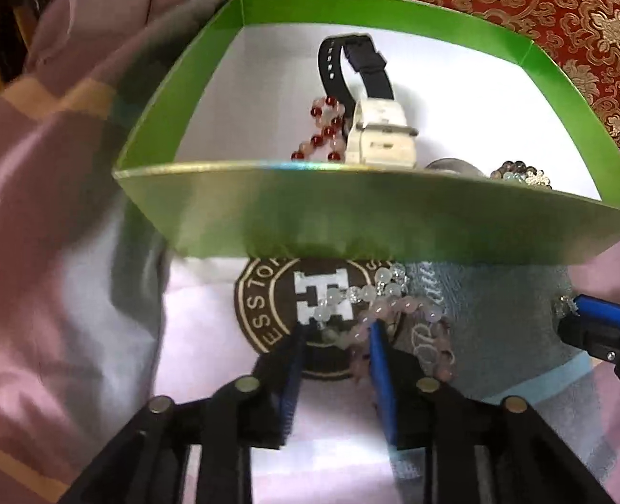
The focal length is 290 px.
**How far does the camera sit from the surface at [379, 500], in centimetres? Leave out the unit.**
9.2

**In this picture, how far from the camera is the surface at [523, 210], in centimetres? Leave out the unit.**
9.6

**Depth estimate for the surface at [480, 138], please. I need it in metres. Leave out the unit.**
0.192

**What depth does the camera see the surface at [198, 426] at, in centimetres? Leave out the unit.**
6.7

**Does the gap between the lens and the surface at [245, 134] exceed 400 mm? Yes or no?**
no

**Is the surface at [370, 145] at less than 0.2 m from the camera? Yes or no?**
yes

